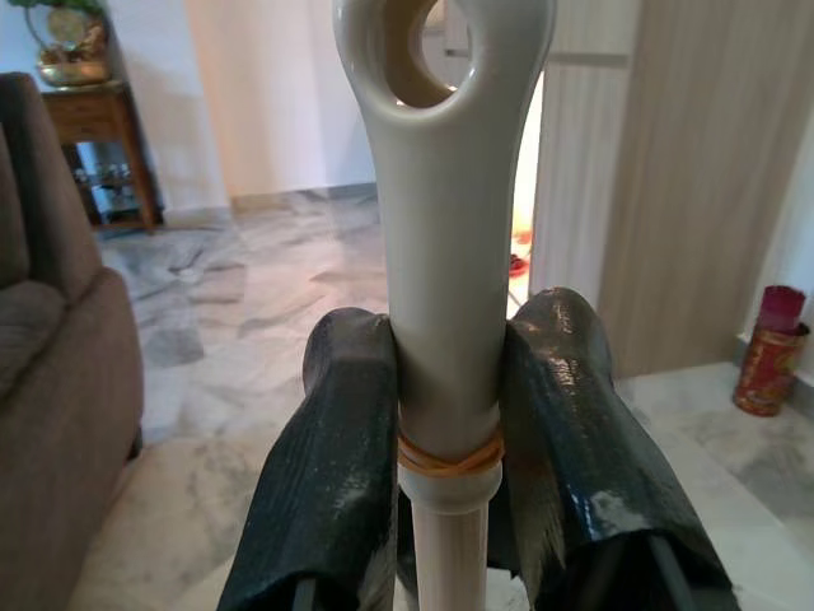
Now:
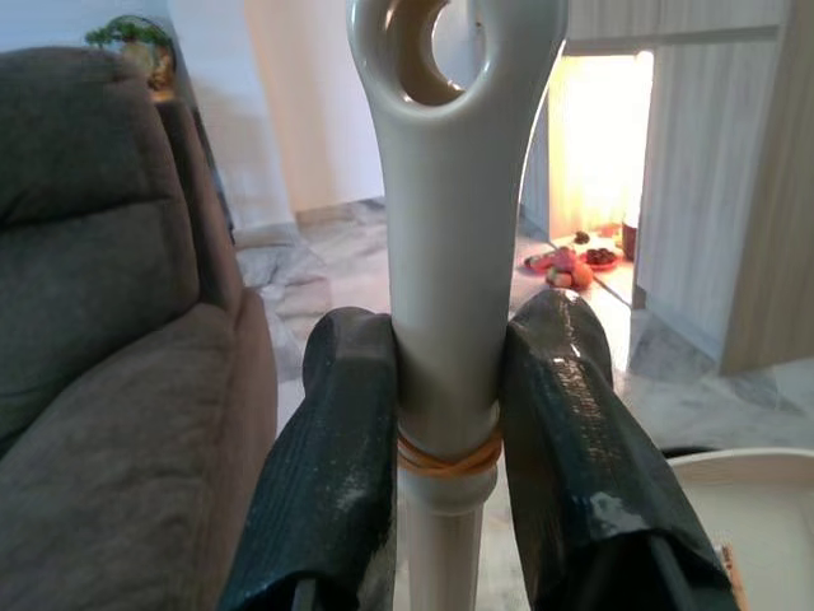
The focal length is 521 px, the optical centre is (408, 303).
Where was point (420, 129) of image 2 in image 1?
moved
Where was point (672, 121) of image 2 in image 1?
[557, 136]
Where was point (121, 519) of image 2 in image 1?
out of view
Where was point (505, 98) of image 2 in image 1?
on the gripper
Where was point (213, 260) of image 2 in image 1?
[53, 238]
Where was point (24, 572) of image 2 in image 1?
out of view
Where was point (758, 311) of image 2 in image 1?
[621, 324]
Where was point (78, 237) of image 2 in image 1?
out of view
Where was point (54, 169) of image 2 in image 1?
out of view
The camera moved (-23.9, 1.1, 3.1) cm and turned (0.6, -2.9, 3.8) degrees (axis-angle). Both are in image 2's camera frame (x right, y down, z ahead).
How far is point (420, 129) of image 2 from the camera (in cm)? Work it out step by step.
Match in image 1: it moved, so can't triangulate
Depth: about 6.9 cm
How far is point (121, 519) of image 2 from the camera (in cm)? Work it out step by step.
Match in image 1: out of view, so can't triangulate
Depth: about 45.4 cm
